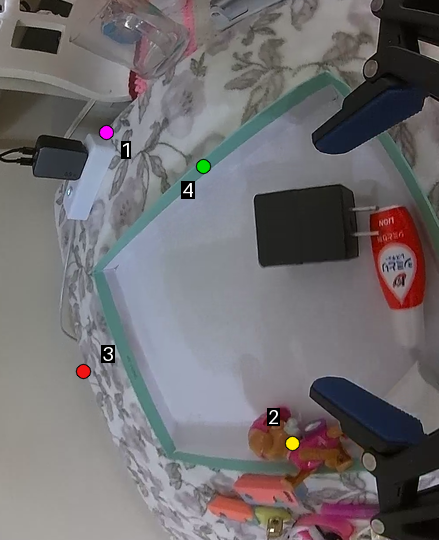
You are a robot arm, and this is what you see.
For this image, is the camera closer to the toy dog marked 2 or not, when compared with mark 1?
Yes
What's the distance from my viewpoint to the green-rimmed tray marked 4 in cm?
About 17.7 cm from the camera.
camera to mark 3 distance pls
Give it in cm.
Close to 44.8 cm.
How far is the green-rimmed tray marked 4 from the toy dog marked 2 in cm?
I'd say 19.9 cm.
